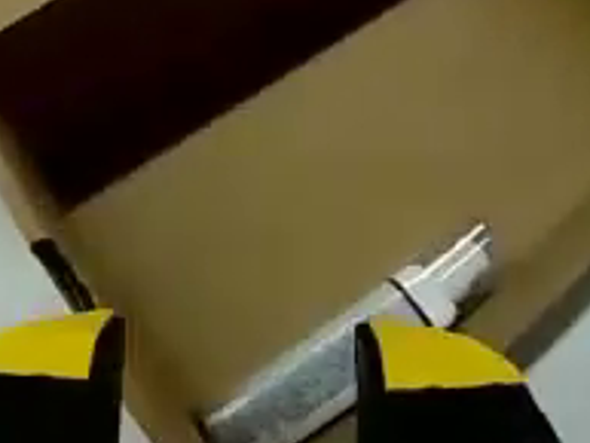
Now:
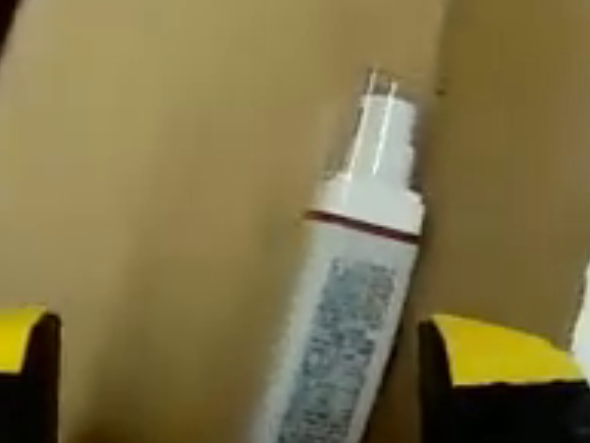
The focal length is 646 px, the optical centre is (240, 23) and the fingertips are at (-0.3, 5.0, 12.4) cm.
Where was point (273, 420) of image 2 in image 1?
[259, 387]
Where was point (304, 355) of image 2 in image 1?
[307, 361]
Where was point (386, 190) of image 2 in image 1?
[439, 294]
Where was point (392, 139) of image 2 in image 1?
[463, 269]
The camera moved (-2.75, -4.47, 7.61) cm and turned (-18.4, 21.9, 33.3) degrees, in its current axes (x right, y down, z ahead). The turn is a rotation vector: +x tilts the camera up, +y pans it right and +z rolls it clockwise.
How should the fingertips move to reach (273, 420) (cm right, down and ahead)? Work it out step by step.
Same point in image 1: (259, 387)
Lens distortion: too large to triangulate
Depth by eye ≈ 13.3 cm
Right of the camera ≈ 0.8 cm
Down from the camera ≈ 9.5 cm
Offset = (right, down, depth) − fingertips = (0.8, 9.5, 13.3) − (-0.3, 5.0, 12.4) = (1.1, 4.5, 0.9) cm
Would closing now pinch that exact spot? no
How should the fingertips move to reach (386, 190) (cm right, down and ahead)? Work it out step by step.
Same point in image 1: (439, 294)
Lens distortion: large, but it has little effect on this depth
Corrected for the turn = (439, 294) rotated by (18.4, -21.9, -33.3) degrees = (239, 4)
Disparity in y = 4 − 190 = -186 px
Pixels from centre = 4 − 23 = -19 px
Depth = (focal length × move down − pixels from centre × move ahead) ÷ disparity = (646 × (-4.47) − (-19) × 7.61) ÷ (-186) = (-2887.62 − (-144.59)) ÷ (-186) = -2743.03 ÷ (-186) = 14.7 cm
Right of the camera ≈ 3.5 cm
Down from the camera ≈ 4.0 cm
Offset = (right, down, depth) − fingertips = (3.5, 4.0, 14.7) − (-0.3, 5.0, 12.4) = (3.8, -1.0, 2.3) cm
Would closing now pinch that exact spot? no
